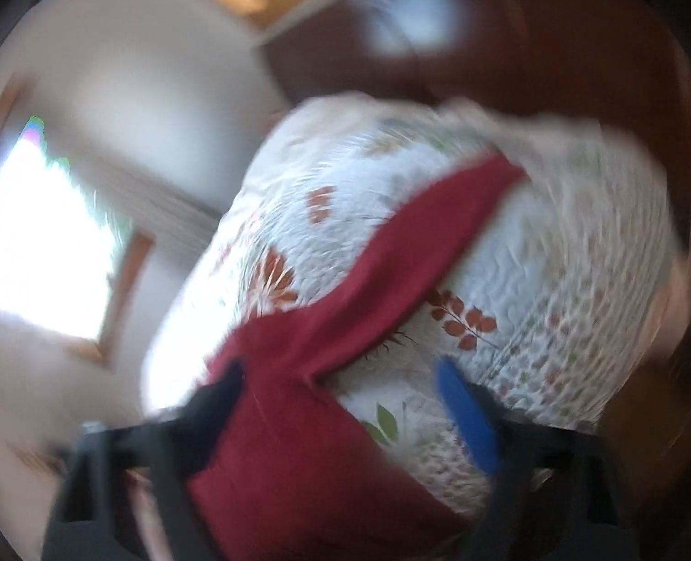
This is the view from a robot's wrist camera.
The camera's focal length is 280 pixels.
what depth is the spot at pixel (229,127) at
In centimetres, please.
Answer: roughly 159.7 cm
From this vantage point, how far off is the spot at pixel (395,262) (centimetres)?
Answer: roughly 38.6 cm
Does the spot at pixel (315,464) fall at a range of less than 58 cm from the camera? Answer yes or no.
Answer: yes
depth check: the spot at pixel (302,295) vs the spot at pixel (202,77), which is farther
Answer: the spot at pixel (202,77)
